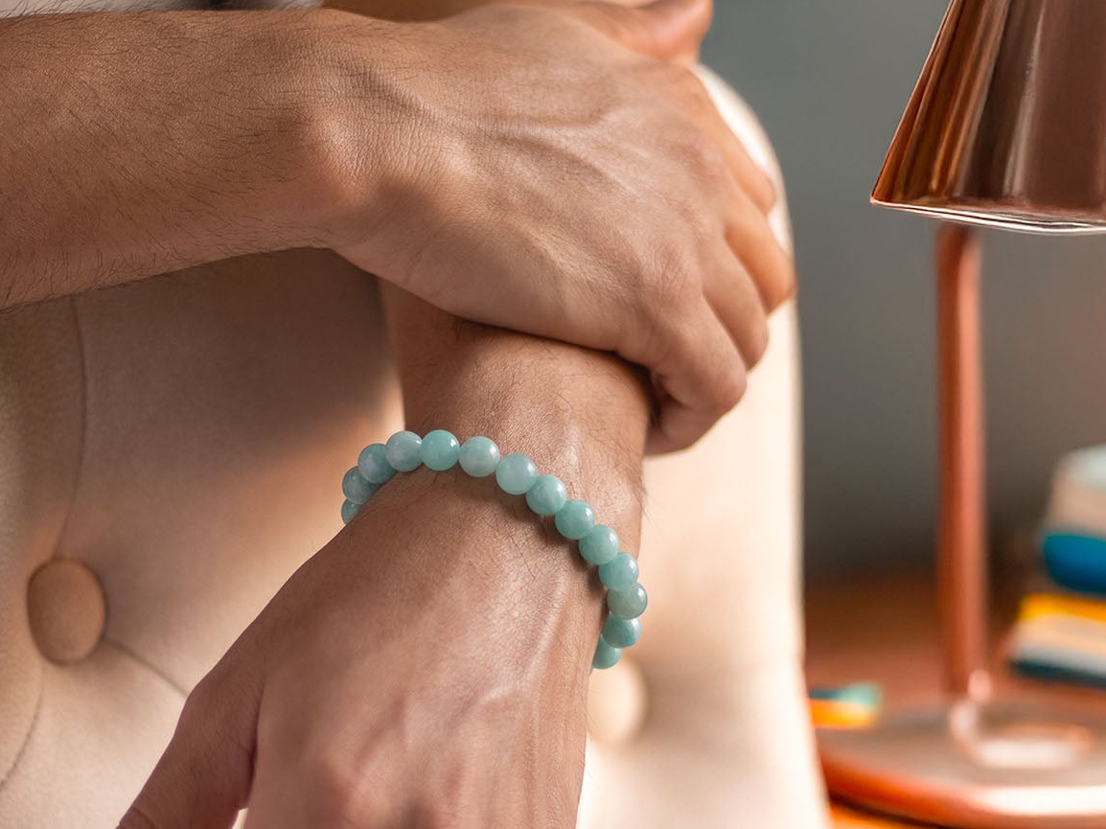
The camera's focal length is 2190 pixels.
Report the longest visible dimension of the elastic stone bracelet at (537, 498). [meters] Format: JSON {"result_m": 0.066}
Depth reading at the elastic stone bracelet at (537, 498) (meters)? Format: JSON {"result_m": 0.469}
